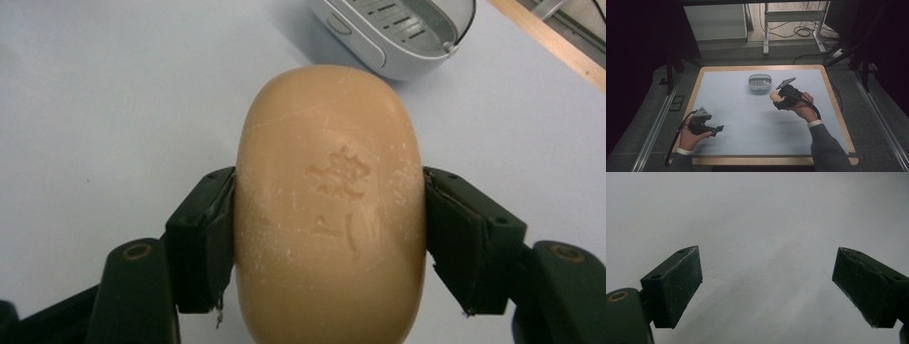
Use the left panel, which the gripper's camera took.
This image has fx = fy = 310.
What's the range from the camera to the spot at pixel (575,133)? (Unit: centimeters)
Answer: Estimated at 26.1 cm.
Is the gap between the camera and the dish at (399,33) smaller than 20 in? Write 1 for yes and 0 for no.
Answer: 1
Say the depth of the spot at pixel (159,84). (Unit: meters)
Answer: It's roughly 0.229 m from the lens.
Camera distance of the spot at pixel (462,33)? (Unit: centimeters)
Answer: It's about 22.0 cm away.
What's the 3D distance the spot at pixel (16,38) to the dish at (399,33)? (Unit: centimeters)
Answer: Roughly 27.9 cm in a straight line.
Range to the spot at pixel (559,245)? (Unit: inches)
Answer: 2.6 in, roughly.
